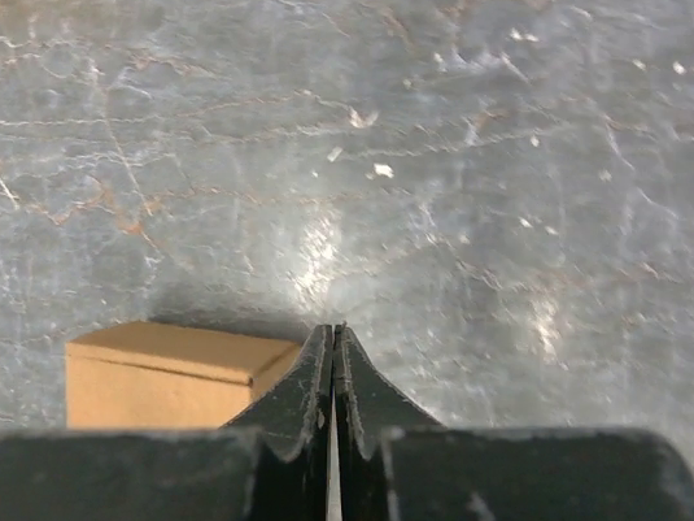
[request] distance from camera to the point at x=599, y=120 (centimeters)? Tell me briefly.
[reply] Approximately 20.0 cm.
[request] distance from camera to the point at x=671, y=138 (centimeters)? Tell me briefly.
[reply] Approximately 19.4 cm.
[request] distance from camera to the point at x=568, y=116 (centimeters)? Tell me briefly.
[reply] Approximately 20.3 cm.
[request] distance from camera to the point at x=35, y=487 (centimeters)? Tell me briefly.
[reply] Approximately 3.1 cm.
[request] distance from camera to the point at x=81, y=77 (centimeters)? Tell me briefly.
[reply] Approximately 26.3 cm.
[request] distance from camera to the point at x=562, y=403 (centimeters)? Tell me briefly.
[reply] Approximately 21.3 cm.
[request] Range to the point at x=263, y=368 (centimeters)? Tell me briefly.
[reply] 20.9 cm.
